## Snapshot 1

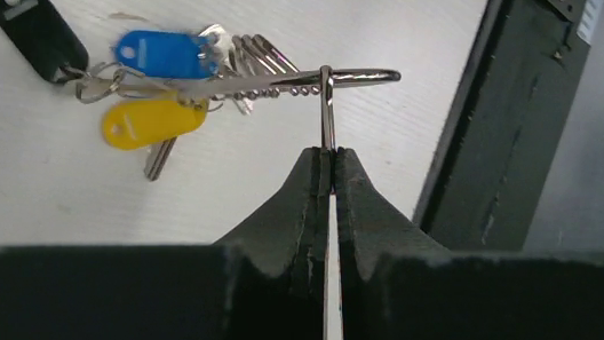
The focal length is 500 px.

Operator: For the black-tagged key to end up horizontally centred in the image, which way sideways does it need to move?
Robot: right
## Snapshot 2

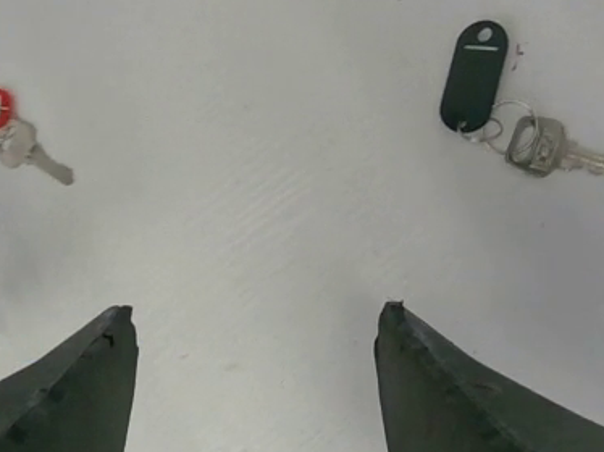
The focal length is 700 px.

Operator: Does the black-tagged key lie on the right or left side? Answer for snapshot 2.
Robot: right
